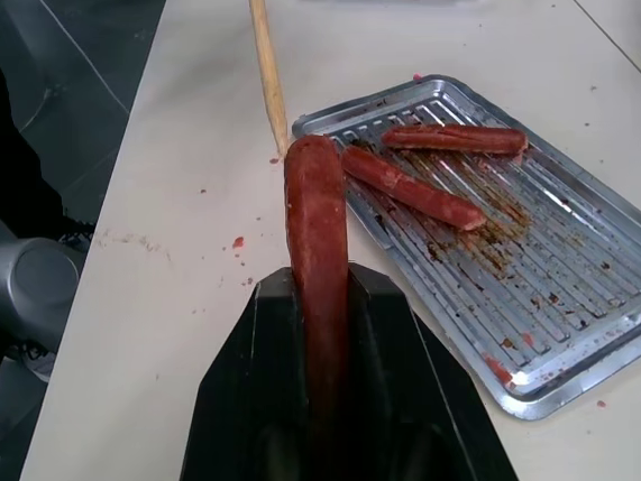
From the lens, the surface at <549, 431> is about 7 in away.
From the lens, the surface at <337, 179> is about 4 in away.
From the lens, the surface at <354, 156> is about 10 in away.
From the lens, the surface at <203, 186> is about 11 in away.
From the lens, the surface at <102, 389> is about 8 in away.
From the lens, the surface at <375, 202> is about 10 in away.
